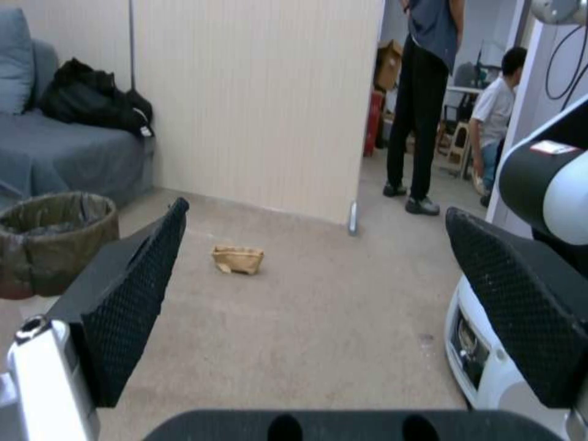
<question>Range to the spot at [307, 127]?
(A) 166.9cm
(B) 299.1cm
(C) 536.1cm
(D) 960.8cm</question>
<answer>(A) 166.9cm</answer>
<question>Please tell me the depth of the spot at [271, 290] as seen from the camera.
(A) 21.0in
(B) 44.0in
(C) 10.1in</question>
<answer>(B) 44.0in</answer>
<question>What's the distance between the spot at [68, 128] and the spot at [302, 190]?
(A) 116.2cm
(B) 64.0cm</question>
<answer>(A) 116.2cm</answer>
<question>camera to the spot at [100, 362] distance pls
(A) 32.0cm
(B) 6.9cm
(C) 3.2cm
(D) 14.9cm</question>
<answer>(B) 6.9cm</answer>
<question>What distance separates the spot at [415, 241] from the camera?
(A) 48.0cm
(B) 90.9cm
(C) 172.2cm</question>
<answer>(C) 172.2cm</answer>
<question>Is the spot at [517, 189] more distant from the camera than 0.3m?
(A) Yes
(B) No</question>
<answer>(A) Yes</answer>
